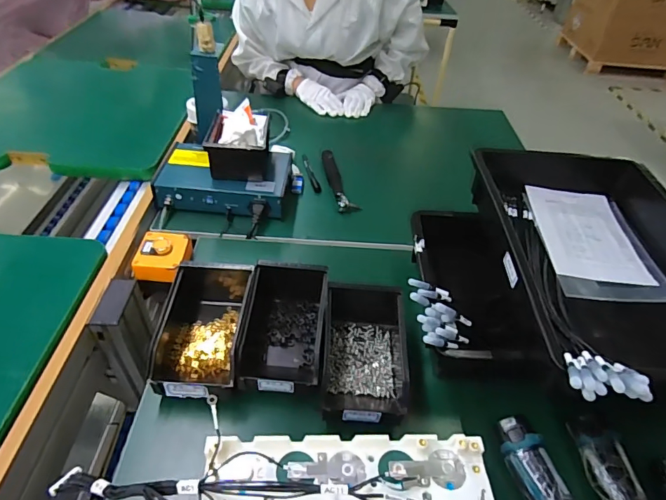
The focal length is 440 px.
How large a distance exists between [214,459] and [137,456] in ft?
0.74

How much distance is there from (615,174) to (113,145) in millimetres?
1764

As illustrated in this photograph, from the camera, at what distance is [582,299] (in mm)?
599

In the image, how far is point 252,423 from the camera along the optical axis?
1.769ft

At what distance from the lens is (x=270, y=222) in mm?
806

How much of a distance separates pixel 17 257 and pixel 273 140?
0.55 meters

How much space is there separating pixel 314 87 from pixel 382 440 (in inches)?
38.86

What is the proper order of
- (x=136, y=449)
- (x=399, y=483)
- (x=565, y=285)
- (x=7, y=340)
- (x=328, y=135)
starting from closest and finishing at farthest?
(x=399, y=483)
(x=136, y=449)
(x=565, y=285)
(x=7, y=340)
(x=328, y=135)

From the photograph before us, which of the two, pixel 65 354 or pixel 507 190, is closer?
pixel 65 354

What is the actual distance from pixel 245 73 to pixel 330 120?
330mm

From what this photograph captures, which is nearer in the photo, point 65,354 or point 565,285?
point 65,354

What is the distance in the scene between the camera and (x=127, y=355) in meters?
0.62

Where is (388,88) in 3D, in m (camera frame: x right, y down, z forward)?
(0.153, -0.444, 1.214)

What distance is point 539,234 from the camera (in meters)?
0.69

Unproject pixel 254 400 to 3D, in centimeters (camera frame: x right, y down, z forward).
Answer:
(-9.7, 18.6, 54.3)

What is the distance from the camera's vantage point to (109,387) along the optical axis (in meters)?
0.68

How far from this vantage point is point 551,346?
0.46 metres

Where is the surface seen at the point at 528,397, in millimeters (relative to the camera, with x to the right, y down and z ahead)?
(256, 193, 576)

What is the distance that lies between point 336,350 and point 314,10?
2.792ft

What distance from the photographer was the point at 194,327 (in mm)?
618

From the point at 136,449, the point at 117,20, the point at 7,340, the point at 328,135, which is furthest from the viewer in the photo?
the point at 117,20

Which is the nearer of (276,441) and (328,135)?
(276,441)

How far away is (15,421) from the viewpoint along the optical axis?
0.48 metres
